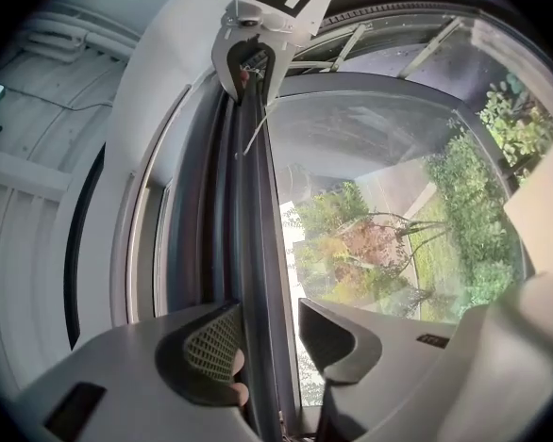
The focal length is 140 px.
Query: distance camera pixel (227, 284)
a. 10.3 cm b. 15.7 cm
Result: a
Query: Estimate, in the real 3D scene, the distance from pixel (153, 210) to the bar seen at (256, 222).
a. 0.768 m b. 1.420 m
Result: a
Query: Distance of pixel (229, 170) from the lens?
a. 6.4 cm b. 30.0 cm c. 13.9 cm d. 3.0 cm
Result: c
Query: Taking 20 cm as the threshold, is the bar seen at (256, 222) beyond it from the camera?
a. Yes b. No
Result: b
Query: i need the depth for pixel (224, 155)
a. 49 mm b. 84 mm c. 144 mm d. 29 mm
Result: c
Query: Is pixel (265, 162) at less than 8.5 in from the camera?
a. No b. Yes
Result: b
